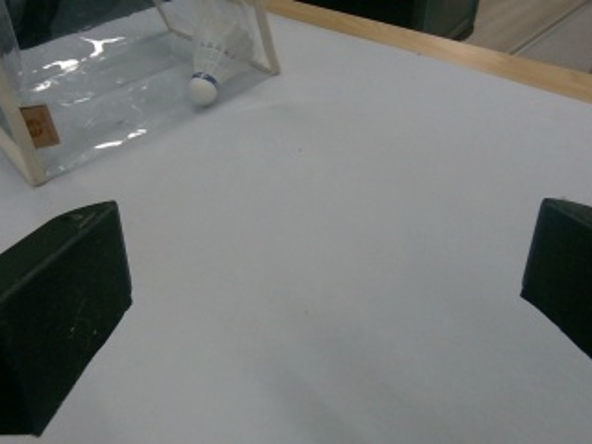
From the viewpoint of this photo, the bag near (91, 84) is 427mm away.
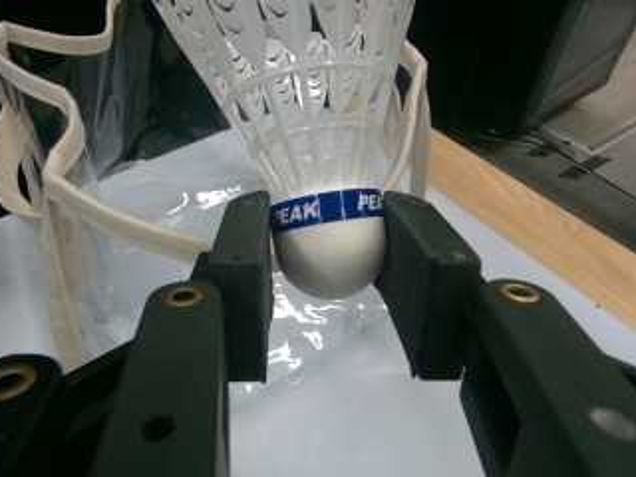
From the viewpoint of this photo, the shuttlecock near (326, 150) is 100mm away.
